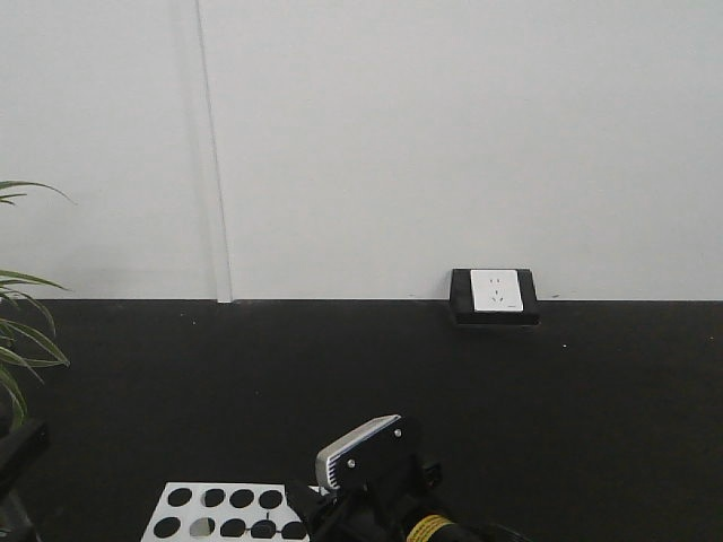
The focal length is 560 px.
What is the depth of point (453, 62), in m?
0.897
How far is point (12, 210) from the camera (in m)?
1.005
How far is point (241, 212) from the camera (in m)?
1.006
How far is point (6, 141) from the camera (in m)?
0.951
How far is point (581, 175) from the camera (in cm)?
98.0
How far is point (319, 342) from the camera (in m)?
0.948
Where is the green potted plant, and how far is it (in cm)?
(20, 288), 107.1 cm
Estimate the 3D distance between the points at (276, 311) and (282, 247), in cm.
11.9
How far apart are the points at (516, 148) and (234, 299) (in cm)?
58.8
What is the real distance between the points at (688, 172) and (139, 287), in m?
1.028
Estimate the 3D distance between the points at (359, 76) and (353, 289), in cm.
39.2
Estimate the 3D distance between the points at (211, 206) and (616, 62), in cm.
71.8
